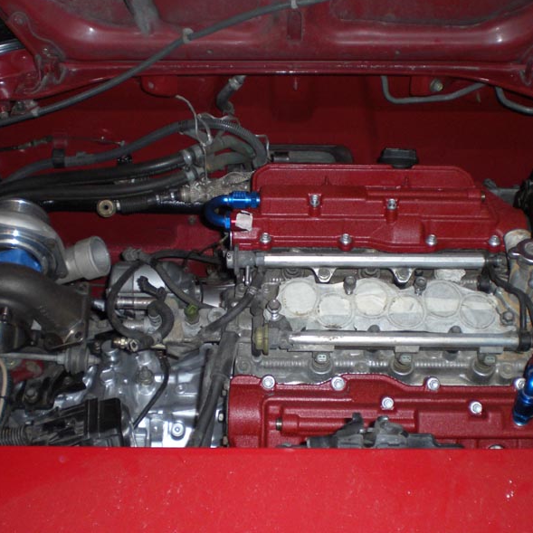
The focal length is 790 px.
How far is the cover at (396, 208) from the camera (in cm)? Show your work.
Endpoints: (232, 216), (525, 216)
True span ≈ 41.3 cm
Apparent span = 525 − 232 = 293 px
Depth = focal length × true span / apparent span = 790 × 41.3 / 293 = 111.4 cm
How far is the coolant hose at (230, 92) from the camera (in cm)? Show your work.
Endpoints: (237, 75), (223, 115)
True span ≈ 6.5 cm
Apparent span = √((237 − 223)² + (115 − 75)²) = 42 px
Depth = focal length × true span / apparent span = 790 × 6.5 / 42 = 122.3 cm
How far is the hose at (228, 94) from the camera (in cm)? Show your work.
Endpoints: (237, 75), (223, 115)
True span ≈ 6.5 cm
Apparent span = √((237 − 223)² + (115 − 75)²) = 42 px
Depth = focal length × true span / apparent span = 790 × 6.5 / 42 = 122.3 cm
